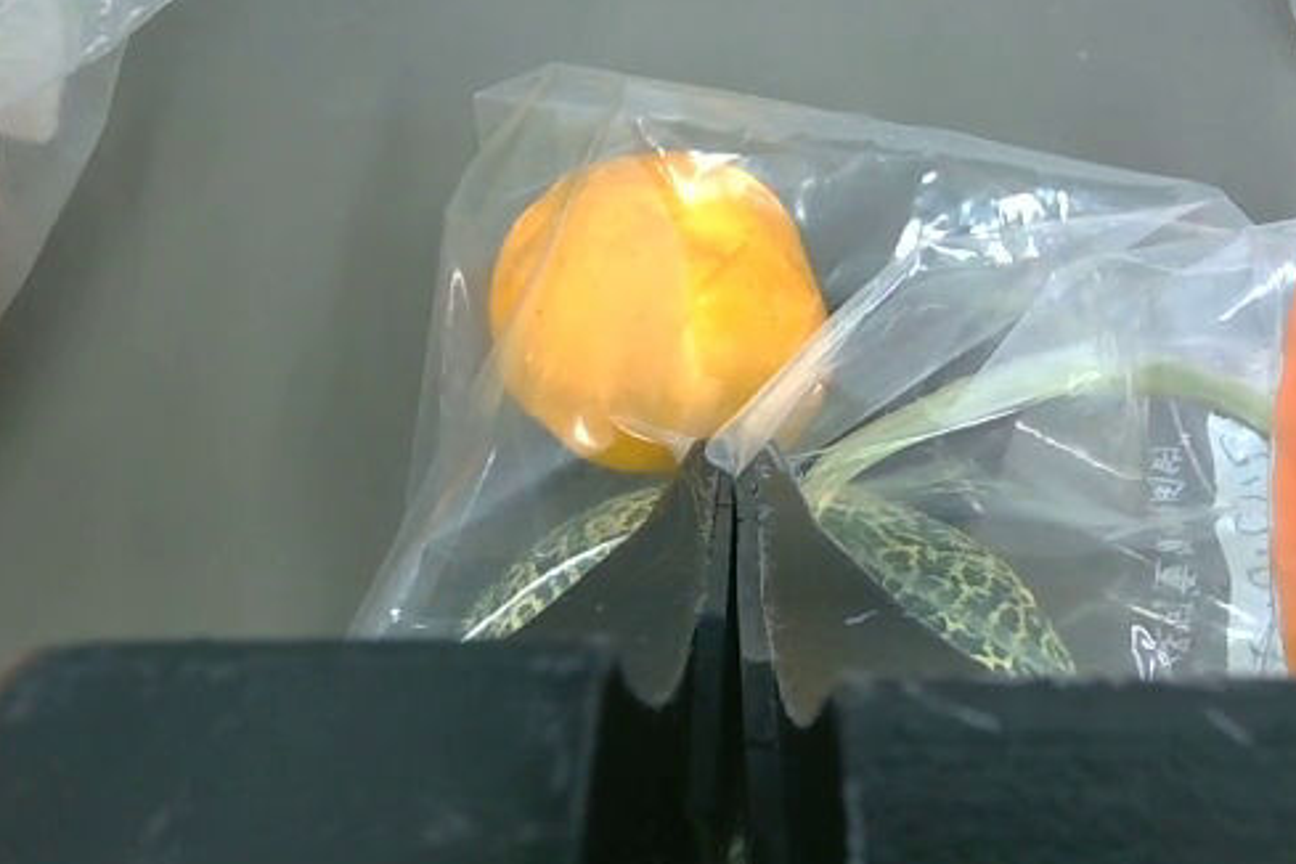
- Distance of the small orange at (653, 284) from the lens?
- 20.6 cm
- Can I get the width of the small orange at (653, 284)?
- 6.9 cm
